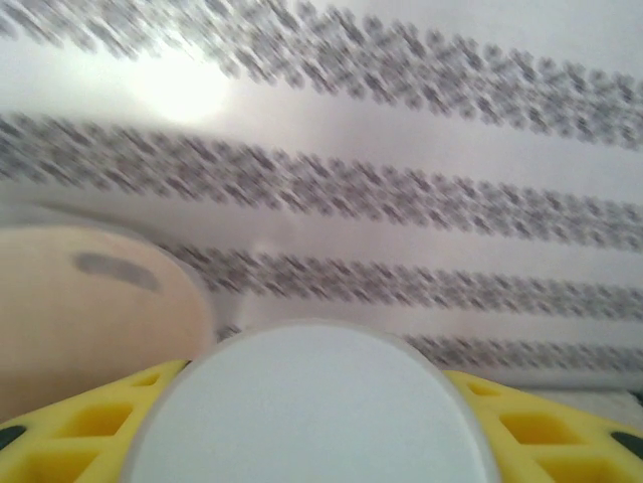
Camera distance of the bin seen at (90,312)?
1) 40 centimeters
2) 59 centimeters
1
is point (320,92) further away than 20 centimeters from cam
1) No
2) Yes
2
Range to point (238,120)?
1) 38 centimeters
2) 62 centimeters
1
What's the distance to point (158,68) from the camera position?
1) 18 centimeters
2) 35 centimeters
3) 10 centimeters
2
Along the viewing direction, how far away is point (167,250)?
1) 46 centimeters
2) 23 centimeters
1
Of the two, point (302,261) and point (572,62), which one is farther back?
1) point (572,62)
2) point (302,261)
2
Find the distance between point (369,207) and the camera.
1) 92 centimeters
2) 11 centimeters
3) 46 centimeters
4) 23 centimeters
3
